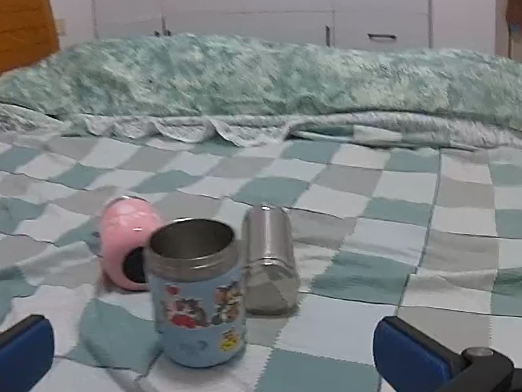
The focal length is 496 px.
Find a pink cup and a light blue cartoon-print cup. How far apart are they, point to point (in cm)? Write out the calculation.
Pink cup: at (129, 243), depth ≈ 51.7 cm
Light blue cartoon-print cup: at (199, 294), depth ≈ 37.8 cm
Difference in the image plane ≈ 8.3 cm
Depth difference = 51.7 - 37.8 = 13.9 cm
Total distance = √(difference in the image plane² + depth difference²) = √(8.3² + 13.9²) = 16.2 cm
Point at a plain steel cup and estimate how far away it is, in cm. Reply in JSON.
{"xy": [269, 269], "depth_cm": 47.3}
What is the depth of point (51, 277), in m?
0.55
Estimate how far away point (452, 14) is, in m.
1.80
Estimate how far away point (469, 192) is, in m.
0.71
